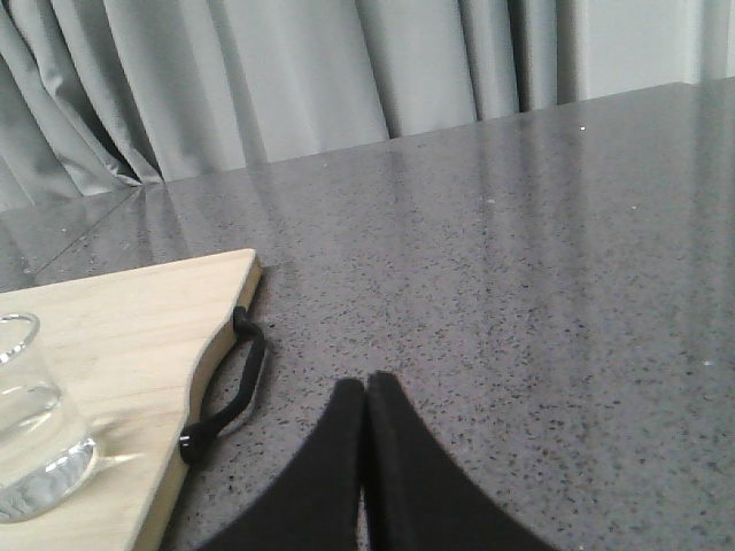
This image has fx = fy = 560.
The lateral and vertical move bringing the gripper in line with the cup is 0.117 metres to the left and 0.067 metres down.
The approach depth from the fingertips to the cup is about 0.073 metres.
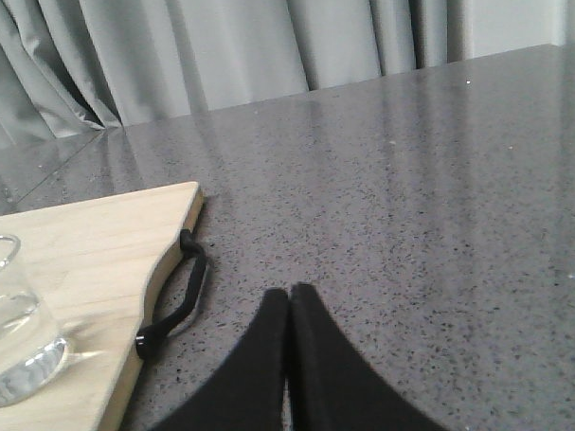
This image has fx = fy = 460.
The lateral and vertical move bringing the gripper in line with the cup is 0.118 metres to the left and 0.066 metres down.
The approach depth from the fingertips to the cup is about 0.074 metres.
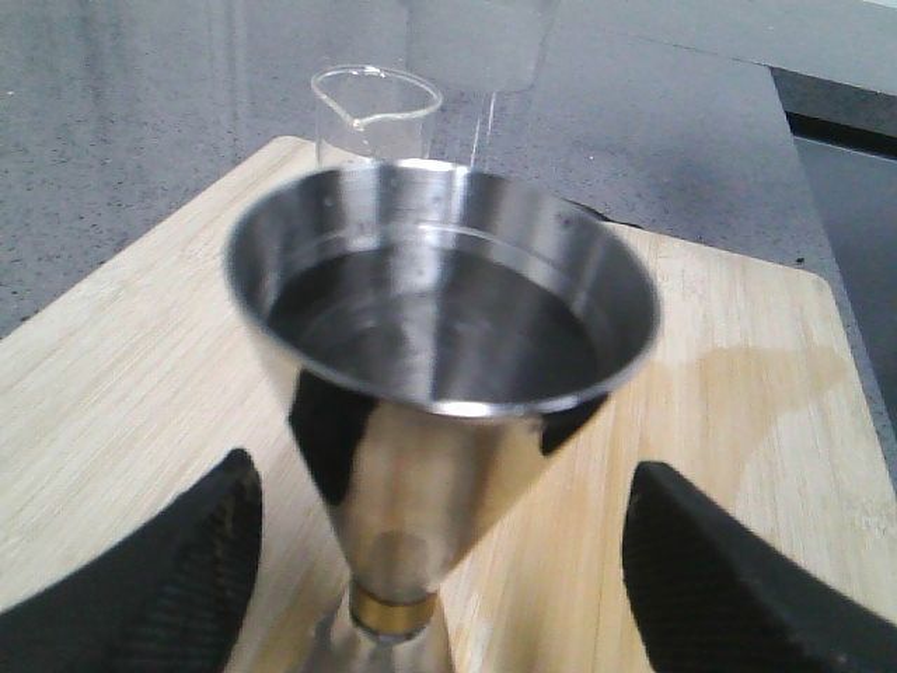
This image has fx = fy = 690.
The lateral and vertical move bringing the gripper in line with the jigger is 0.000 metres to the left and 0.038 metres up.
